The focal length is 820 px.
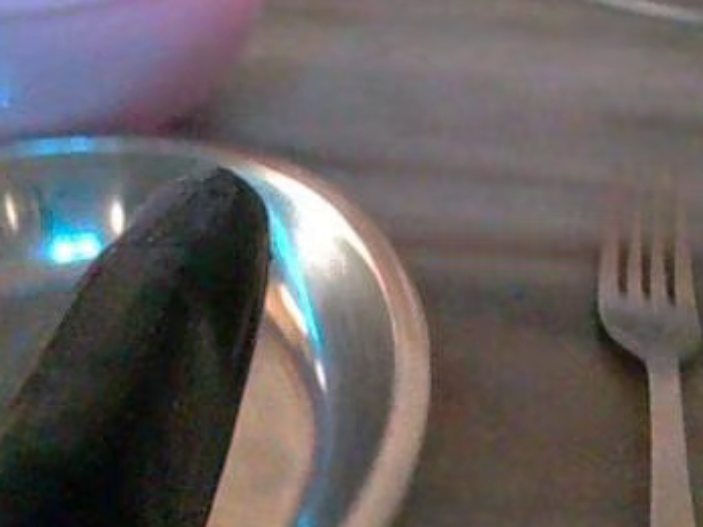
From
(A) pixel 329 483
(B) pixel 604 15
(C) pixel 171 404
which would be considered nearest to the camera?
(C) pixel 171 404

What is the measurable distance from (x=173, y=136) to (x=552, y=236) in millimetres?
111

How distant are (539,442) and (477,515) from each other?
0.021 m

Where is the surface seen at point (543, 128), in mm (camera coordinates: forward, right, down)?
(250, 61, -42)

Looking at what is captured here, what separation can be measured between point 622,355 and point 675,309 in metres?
0.021

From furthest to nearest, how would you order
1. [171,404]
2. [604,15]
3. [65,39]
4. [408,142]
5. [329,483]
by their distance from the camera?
[604,15], [408,142], [65,39], [329,483], [171,404]

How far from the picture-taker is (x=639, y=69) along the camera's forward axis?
0.935 feet

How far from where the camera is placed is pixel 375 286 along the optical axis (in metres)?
0.156

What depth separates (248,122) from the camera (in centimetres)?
24.5

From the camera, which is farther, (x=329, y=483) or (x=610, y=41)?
(x=610, y=41)

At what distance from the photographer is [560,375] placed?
0.169 metres

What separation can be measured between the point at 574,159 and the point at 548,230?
0.039 metres

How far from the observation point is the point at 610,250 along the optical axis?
7.85 inches

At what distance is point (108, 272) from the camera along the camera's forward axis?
0.074m

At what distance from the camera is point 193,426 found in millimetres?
75

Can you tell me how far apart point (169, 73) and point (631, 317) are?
132 millimetres

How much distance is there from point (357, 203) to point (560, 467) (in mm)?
90

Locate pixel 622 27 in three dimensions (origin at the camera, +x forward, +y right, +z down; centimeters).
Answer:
(31.6, 11.0, -9.5)

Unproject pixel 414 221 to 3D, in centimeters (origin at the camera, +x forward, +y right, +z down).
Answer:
(20.9, 1.6, -1.1)

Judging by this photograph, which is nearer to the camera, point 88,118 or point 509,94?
point 88,118

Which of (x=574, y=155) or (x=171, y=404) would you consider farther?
(x=574, y=155)

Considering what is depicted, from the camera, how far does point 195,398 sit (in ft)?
0.248

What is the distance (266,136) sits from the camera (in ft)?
0.786
